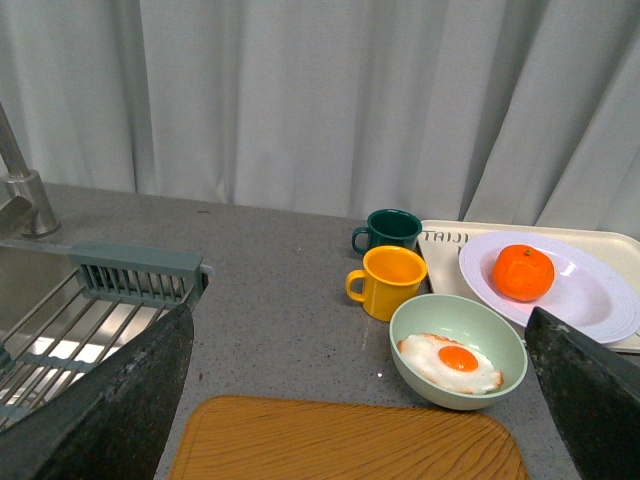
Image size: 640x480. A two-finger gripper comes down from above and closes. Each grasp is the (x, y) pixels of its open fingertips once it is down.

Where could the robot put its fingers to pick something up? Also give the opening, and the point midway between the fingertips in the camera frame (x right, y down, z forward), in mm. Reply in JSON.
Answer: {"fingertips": [[488, 262], [558, 287]], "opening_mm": 90, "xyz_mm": [274, 39, 534]}

